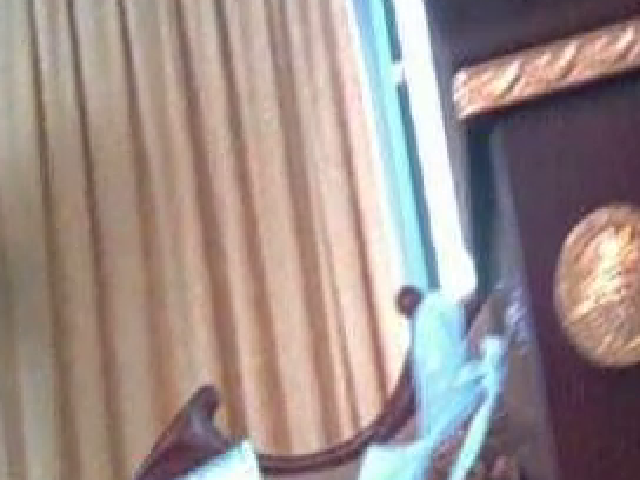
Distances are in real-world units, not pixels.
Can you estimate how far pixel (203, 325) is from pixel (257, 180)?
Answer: Approximately 0.414 metres
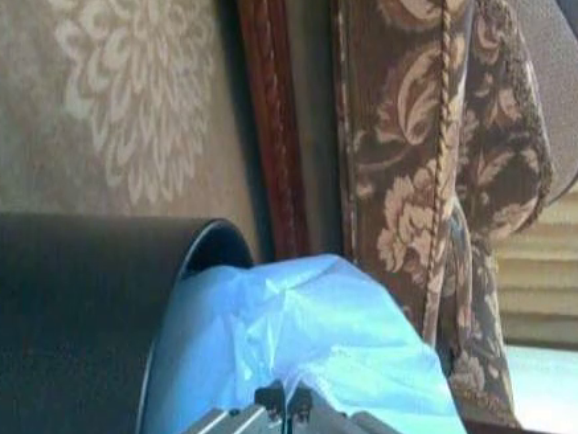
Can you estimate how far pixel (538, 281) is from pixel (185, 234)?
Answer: Approximately 3.124 metres
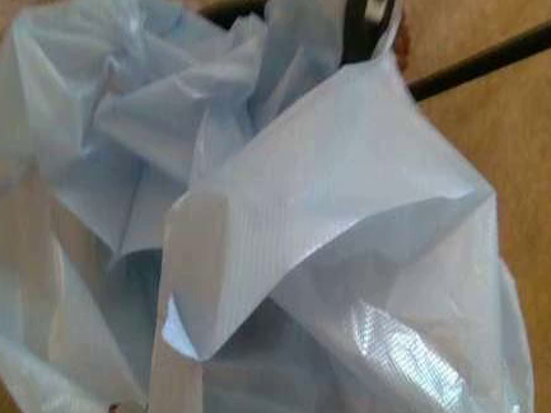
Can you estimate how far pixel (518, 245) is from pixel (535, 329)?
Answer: Approximately 0.122 metres
